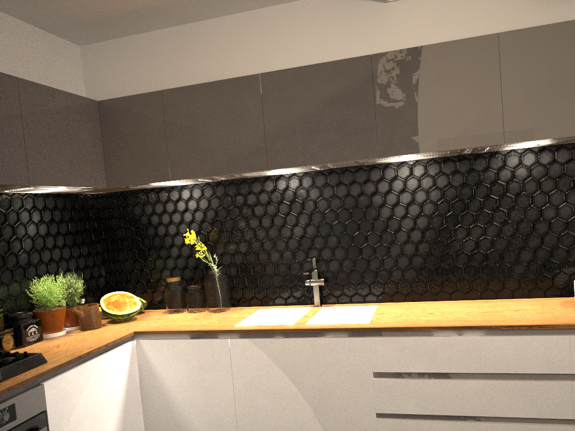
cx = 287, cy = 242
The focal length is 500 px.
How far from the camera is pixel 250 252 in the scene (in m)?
3.17

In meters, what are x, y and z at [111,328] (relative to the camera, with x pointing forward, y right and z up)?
(2.91, -1.03, -0.50)

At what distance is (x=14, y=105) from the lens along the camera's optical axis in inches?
93.9

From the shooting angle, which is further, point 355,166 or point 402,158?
point 355,166

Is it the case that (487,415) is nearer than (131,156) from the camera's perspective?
Yes

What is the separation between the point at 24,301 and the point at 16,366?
2.58 feet

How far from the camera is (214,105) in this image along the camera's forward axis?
110 inches

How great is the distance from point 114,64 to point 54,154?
104 cm

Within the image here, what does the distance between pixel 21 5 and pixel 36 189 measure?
3.39 ft

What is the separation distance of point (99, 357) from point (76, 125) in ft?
4.25

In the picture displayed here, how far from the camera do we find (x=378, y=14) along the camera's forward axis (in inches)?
112

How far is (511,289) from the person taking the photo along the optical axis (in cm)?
276

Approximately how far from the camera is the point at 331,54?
2.94m

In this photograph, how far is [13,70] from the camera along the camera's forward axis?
284 cm

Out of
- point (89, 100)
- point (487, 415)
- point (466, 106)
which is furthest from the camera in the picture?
point (89, 100)

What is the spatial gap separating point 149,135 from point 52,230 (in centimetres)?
84

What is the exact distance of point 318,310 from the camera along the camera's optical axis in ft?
9.58

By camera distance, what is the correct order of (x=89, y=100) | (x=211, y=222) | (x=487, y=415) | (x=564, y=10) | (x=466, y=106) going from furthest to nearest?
1. (x=211, y=222)
2. (x=89, y=100)
3. (x=564, y=10)
4. (x=466, y=106)
5. (x=487, y=415)

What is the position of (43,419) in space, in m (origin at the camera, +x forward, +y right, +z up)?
(2.10, -1.03, -0.75)

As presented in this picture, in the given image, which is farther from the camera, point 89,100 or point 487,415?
point 89,100

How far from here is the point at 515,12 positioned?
8.72ft

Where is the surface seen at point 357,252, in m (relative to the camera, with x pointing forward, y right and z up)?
(2.98, 0.42, -0.06)

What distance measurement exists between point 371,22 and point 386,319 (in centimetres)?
169
